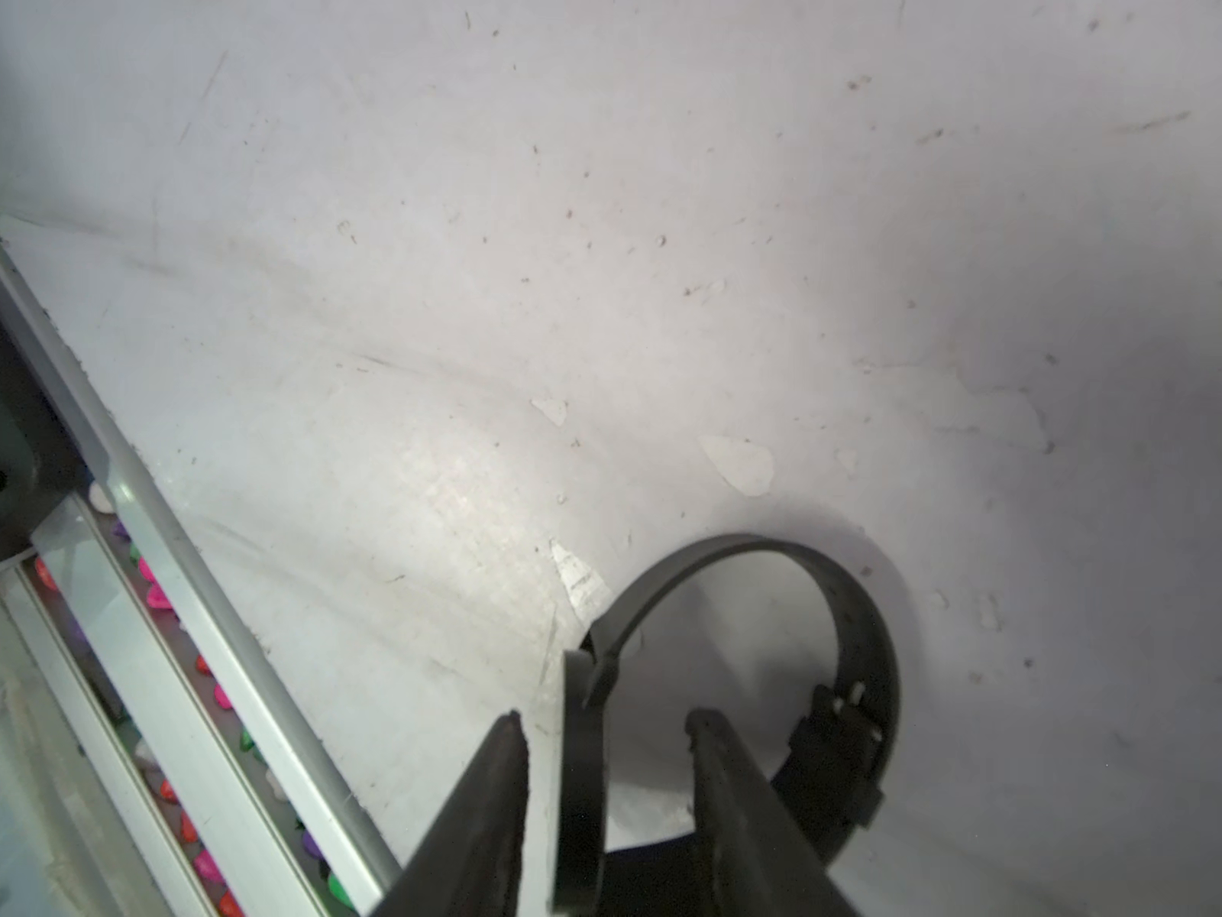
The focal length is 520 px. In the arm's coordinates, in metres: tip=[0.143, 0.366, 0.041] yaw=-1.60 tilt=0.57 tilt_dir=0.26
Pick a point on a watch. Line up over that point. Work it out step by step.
Watch: at (867, 636)
Spot straight below the gripper: (607, 741)
Error right in the picture: about 0.051 m
Error up in the picture: about 0.015 m
Picture right, in the arm's axes = (cos(yaw), sin(yaw)) = (cos(-1.60), sin(-1.60)) = (-0.029, -1.000)
Picture up, in the arm's axes = (-sin(yaw), cos(yaw)) = (1.000, -0.029)
Move = error right * picture right + error up * picture up = 0.051 * (-0.029, -1.000) + 0.015 * (1.000, -0.029) = (0.014, -0.051) m
Goal = tip + move = (0.143, 0.366) + (0.014, -0.051) = (0.157, 0.315) m
Length of the move = sqrt(0.014^2 + (-0.051)^2) = 0.053 m
Lined up before the move (within 0.02 m)? 0.053 >= 0.02, so no
